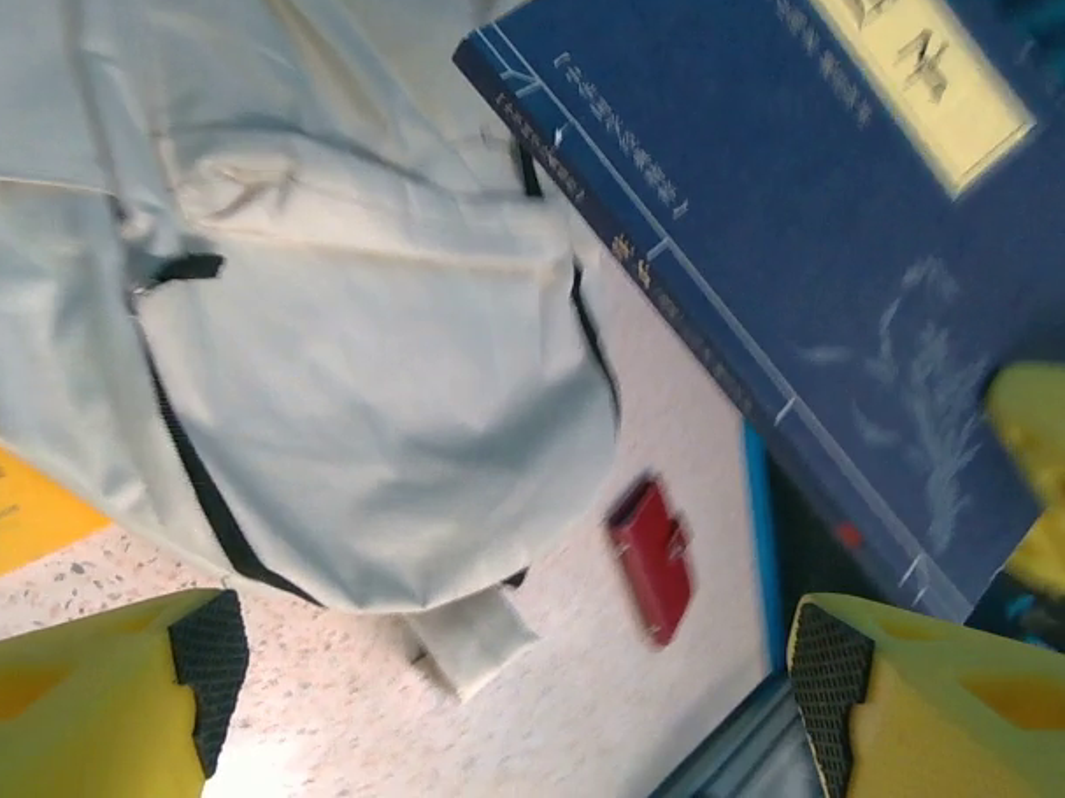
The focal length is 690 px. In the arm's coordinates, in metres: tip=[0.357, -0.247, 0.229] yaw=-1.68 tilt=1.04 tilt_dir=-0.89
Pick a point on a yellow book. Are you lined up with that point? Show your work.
Yellow book: at (6, 516)
Spot straight below the gripper: (44, 552)
Gap right in the image ~ -0.012 m
Gap up in the image ~ 0.012 m
Image right, in the arm's axes = (cos(yaw), sin(yaw)) = (cos(-1.68), sin(-1.68)) = (-0.109, -0.994)
Image up, in the arm's axes = (-sin(yaw), cos(yaw)) = (0.994, -0.109)
Move = gap right * image right + gap up * image up = -0.012 * (-0.109, -0.994) + 0.012 * (0.994, -0.109) = (0.013, 0.011) m
Target = tip + move = (0.357, -0.247) + (0.013, 0.011) = (0.370, -0.236) m
Length of the move = sqrt(0.013**2 + 0.011**2) = 0.017 m
Lined up (within 0.02 m)? 0.017 < 0.02, so yes
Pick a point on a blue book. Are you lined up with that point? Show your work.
Blue book: at (809, 144)
Spot straight below the gripper: (44, 552)
Gap right in the image ~ 0.095 m
Gap up in the image ~ 0.107 m
Image right, in the arm's axes = (cos(yaw), sin(yaw)) = (cos(-1.68), sin(-1.68)) = (-0.109, -0.994)
Image up, in the arm's axes = (-sin(yaw), cos(yaw)) = (0.994, -0.109)
Move = gap right * image right + gap up * image up = 0.095 * (-0.109, -0.994) + 0.107 * (0.994, -0.109) = (0.096, -0.106) m
Target = tip + move = (0.357, -0.247) + (0.096, -0.106) = (0.453, -0.353) m
Length of the move = sqrt(0.096**2 + (-0.106)**2) = 0.143 m
Lined up (within 0.02 m)? 0.143 >= 0.02, so no
